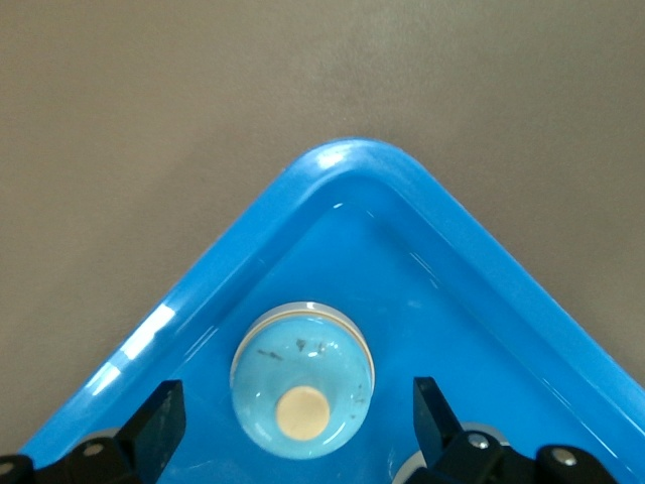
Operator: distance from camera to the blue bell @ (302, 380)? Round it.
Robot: 15 centimeters.
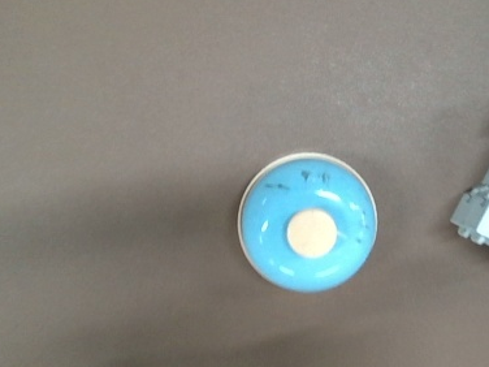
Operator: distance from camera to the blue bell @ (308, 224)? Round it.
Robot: 20 centimeters.
